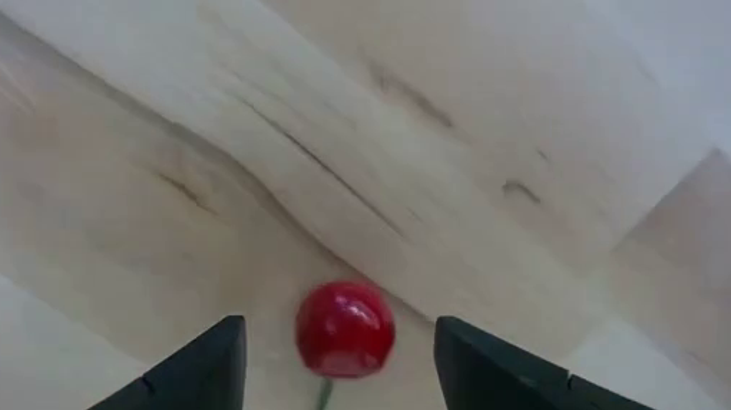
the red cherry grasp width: 2.4 cm
